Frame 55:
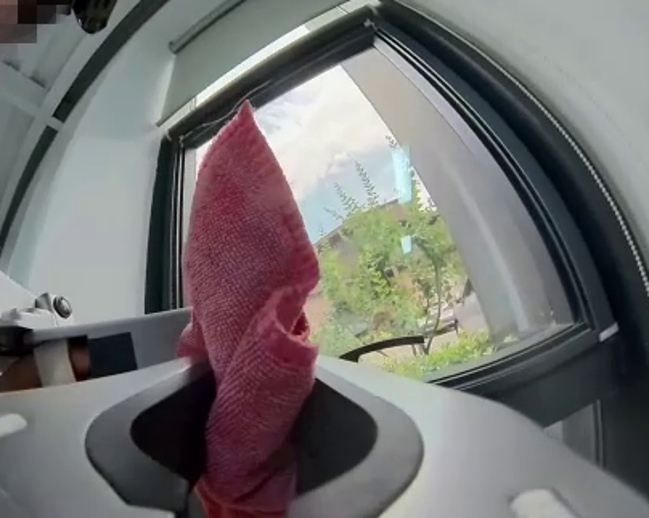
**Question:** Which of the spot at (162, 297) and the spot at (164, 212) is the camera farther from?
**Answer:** spot at (164, 212)

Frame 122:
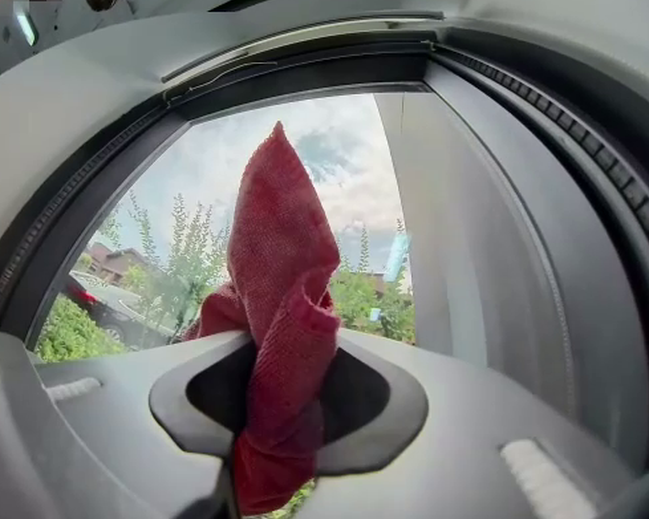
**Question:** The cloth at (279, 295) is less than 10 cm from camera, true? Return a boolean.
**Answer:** True

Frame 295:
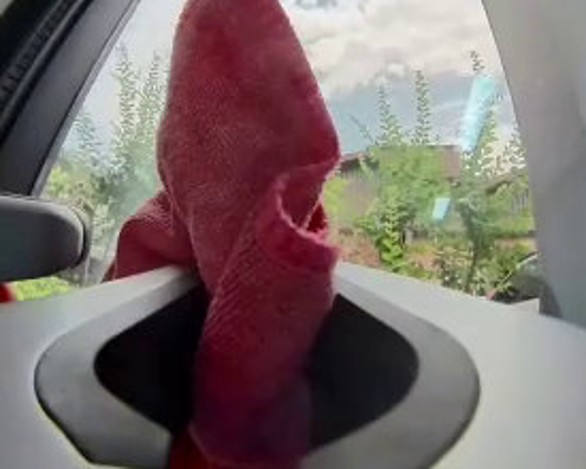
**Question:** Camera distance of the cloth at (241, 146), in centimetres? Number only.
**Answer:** 7.8

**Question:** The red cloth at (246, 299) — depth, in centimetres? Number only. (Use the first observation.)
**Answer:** 8.0

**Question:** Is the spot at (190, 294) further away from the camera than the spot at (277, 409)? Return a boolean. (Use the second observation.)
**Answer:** True

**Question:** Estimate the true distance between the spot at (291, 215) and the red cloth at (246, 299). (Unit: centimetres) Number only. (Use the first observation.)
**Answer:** 3.3

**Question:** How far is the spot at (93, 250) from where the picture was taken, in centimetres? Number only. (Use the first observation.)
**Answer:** 33.3

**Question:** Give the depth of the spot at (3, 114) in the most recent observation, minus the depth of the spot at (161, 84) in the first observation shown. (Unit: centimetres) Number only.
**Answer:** -39.3

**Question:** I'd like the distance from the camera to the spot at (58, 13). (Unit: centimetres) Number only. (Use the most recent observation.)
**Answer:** 25.2

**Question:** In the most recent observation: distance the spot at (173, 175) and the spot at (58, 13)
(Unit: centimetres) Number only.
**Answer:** 36.2

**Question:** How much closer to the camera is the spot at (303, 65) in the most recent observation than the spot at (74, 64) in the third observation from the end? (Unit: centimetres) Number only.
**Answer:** 52.3

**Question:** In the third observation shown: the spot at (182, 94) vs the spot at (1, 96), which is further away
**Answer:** spot at (1, 96)

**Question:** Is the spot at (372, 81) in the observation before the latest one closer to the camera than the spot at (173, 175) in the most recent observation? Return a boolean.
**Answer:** False

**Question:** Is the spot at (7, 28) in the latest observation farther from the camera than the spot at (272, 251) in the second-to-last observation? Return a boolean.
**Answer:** True

